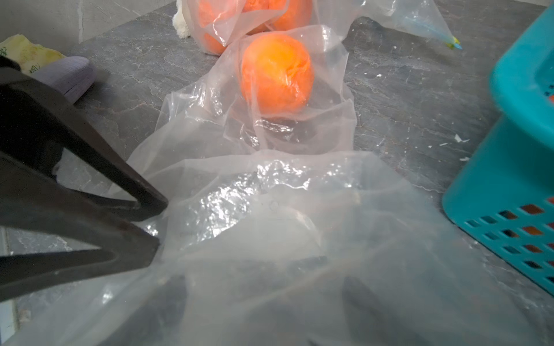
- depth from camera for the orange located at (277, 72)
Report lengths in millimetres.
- 176mm
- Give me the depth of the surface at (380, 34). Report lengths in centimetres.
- 29.2cm
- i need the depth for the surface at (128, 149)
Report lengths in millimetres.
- 221mm
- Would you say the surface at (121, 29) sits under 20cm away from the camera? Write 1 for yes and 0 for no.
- 0
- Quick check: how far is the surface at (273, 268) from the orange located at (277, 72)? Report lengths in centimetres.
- 15.4cm
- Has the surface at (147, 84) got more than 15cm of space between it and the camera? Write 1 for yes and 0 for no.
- 1
